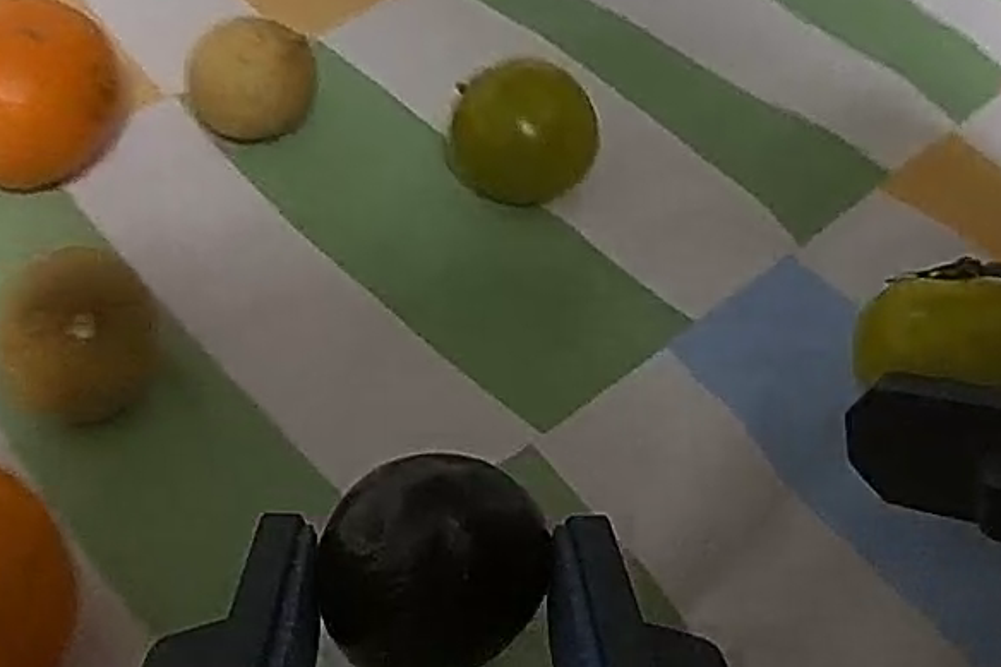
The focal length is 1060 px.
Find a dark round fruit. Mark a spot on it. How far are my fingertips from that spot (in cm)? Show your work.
Where the fingertips would meet: pixel (430, 552), depth ≈ 13.1 cm
Dark round fruit: pixel (429, 549), depth ≈ 11.2 cm
Forward = object depth − fingertip depth = 11.2 − 13.1 = -1.9 cm
Right of the fingertips ≈ 0.0 cm
Down from the fingertips ≈ -0.5 cm
Distance = √(forward² + right² + down²) = √((-1.9)² + 0.0² + (-0.5)²) = 2.0 cm
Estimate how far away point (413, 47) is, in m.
0.243
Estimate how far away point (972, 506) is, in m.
0.124
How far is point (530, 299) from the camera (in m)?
0.192
